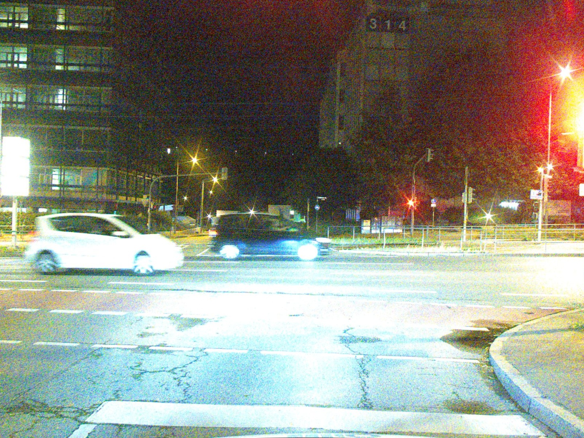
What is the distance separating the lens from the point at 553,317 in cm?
986

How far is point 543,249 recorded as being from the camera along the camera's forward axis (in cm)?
2609

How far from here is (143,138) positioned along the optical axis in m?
72.3

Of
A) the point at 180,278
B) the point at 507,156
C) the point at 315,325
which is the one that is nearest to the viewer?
the point at 315,325

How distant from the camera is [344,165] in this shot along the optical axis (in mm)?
58724

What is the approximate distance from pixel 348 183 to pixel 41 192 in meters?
30.7

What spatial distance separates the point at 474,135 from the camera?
58778 mm

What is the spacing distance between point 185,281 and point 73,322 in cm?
587

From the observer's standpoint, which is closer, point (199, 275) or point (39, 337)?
point (39, 337)

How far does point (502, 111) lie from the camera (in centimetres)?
5222

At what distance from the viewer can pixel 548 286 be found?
14468 millimetres

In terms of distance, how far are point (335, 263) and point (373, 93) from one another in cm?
4599

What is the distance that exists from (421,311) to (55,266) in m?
9.96

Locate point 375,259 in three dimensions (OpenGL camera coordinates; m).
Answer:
(3.05, -1.40, -21.42)

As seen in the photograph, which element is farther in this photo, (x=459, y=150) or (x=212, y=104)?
(x=459, y=150)

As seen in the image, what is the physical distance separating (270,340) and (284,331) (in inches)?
25.4

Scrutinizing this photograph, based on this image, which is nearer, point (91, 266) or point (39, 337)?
point (39, 337)

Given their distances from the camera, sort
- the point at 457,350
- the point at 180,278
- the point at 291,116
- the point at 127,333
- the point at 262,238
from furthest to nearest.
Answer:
the point at 291,116 → the point at 262,238 → the point at 180,278 → the point at 127,333 → the point at 457,350

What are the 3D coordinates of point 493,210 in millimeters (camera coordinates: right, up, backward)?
(20822, 805, -60441)

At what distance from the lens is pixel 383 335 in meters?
8.14

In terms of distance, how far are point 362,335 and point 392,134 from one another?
47.1 metres

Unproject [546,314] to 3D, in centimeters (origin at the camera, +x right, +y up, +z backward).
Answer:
(449, -161, -1030)

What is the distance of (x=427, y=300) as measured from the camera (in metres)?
11.8
